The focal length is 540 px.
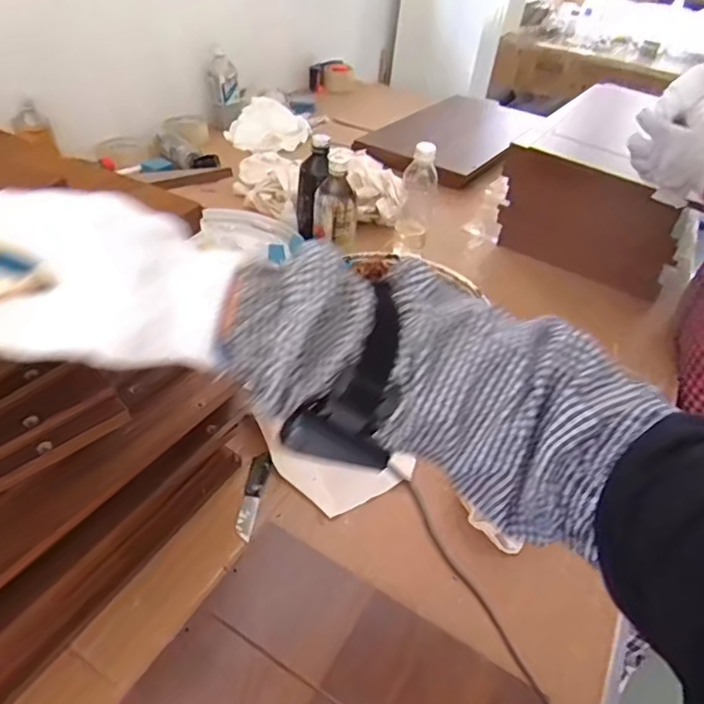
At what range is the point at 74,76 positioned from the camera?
1.276 meters

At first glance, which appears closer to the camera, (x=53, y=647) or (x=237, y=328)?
(x=237, y=328)

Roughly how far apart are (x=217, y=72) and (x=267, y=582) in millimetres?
1345

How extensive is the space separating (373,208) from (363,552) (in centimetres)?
69.3

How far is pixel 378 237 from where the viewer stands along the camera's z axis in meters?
1.111

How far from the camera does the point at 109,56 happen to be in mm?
1297

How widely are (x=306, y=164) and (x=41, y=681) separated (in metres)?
0.782

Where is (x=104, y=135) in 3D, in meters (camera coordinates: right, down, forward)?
(-0.622, -0.544, 1.369)

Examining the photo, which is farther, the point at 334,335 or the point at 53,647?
the point at 53,647

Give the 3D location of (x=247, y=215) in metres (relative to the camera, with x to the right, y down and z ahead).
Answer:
(-0.196, -0.255, 1.021)

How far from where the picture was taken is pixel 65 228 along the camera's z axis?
0.266 meters

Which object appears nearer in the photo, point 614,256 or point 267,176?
point 614,256

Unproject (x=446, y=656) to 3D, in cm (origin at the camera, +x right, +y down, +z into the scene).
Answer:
(8.2, 26.6, 47.2)

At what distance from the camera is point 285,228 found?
977 millimetres

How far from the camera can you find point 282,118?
147.3cm

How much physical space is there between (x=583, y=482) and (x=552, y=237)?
841 millimetres

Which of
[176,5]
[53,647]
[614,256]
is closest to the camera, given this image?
[53,647]

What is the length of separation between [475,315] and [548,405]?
0.210 feet

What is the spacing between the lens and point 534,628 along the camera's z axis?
521mm

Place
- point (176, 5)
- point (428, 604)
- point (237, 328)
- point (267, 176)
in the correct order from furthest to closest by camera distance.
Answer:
point (176, 5), point (267, 176), point (428, 604), point (237, 328)

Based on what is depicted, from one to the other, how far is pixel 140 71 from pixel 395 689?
1441mm

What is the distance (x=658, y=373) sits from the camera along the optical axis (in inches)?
33.98

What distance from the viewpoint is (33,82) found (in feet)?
4.077
